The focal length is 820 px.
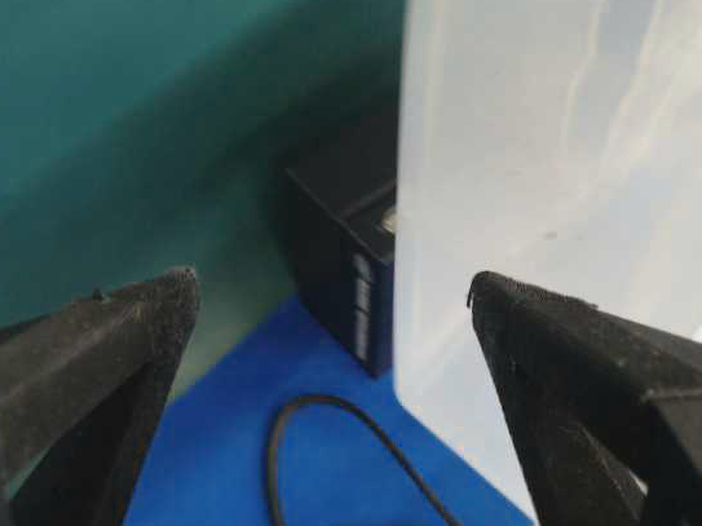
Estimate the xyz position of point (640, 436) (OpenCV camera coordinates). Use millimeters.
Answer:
(33, 20, 94)

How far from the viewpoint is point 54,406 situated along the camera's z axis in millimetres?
101

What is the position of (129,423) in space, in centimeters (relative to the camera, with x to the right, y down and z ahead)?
(-3.6, 2.6, 13.4)

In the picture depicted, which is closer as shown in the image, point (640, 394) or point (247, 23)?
point (640, 394)

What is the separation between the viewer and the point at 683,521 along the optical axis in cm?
8.8

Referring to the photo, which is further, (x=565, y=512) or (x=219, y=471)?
(x=219, y=471)

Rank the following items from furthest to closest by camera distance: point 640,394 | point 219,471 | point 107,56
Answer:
point 219,471 > point 107,56 > point 640,394

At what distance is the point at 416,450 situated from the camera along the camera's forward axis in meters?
0.339

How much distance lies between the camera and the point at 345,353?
14.32 inches

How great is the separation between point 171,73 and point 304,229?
0.268 ft

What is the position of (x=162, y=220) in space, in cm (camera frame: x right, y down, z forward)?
(-7.1, -1.6, 30.8)

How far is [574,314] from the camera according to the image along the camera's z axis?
0.420 ft

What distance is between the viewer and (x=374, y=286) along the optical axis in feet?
0.957

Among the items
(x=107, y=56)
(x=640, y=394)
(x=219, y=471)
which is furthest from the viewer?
(x=219, y=471)

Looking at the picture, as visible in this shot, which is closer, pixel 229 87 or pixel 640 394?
pixel 640 394

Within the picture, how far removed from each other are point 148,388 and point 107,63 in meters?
0.136

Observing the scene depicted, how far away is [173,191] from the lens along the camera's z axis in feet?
0.991

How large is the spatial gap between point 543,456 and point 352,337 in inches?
8.46

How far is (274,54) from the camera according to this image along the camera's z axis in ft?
0.957

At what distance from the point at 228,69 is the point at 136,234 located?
0.072 metres

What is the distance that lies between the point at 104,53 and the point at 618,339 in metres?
0.181

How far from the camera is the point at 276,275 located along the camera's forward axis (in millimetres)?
374

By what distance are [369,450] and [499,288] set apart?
204 millimetres
